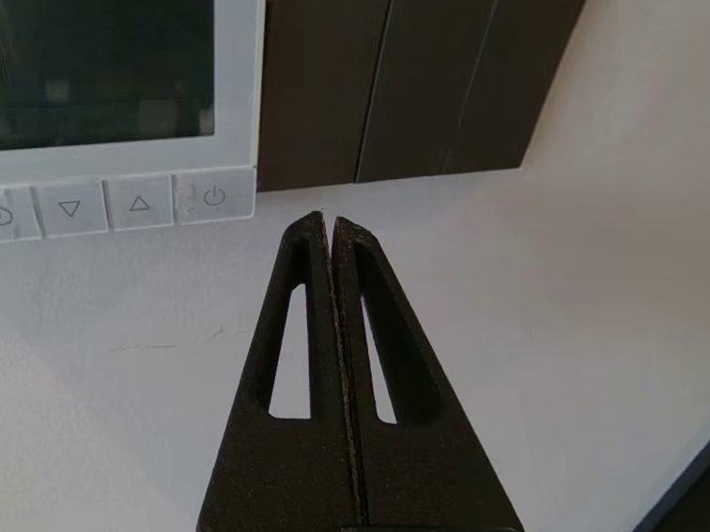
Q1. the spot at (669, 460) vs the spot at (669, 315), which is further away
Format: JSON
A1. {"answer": "spot at (669, 460)"}

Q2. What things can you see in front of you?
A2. I can see dark gripper fingers, a pale control panel with a dark screen and buttons, some dark brown panels and a light wall.

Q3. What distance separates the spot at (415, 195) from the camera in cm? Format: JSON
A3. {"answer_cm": 20.4}

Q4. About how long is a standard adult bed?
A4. A standard adult bed is about two metres long.

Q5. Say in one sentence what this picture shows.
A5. The picture shows a closed dark gripper in front of a light wall that has a control panel with a screen and buttons, next to dark brown panels.

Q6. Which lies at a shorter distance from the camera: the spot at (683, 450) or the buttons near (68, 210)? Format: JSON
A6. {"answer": "buttons near (68, 210)"}

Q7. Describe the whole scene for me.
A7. Two dark gripper fingers with cut-out slots point up from the bottom of the view, with their tips together. Behind them is a pale wall with a light-coloured control panel at the upper left, which has a dark screen above a row of buttons. Dark brown panels sit beside it, and another dark shape shows in the lower right corner.

